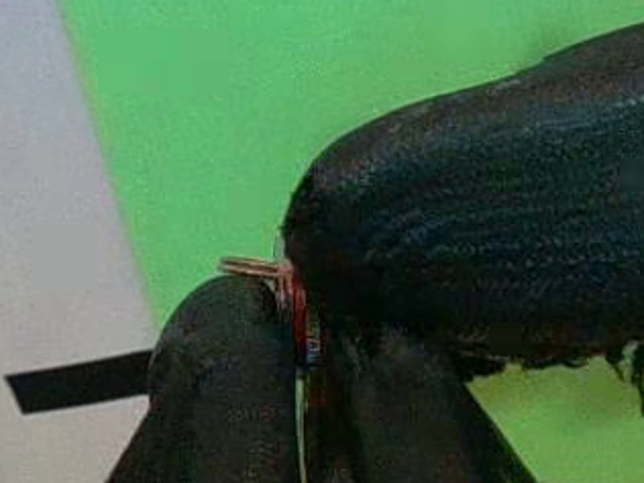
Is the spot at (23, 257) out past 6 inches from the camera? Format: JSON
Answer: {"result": true}
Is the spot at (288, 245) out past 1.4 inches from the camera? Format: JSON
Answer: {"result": true}
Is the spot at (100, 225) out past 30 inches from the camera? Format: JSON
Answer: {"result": false}
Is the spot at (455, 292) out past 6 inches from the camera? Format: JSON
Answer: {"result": false}
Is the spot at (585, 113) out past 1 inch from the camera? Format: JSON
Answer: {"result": true}
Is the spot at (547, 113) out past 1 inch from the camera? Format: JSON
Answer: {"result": true}
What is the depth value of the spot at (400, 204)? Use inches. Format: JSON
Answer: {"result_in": 3.1}
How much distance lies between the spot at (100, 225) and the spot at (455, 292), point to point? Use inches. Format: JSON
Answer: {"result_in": 9.1}
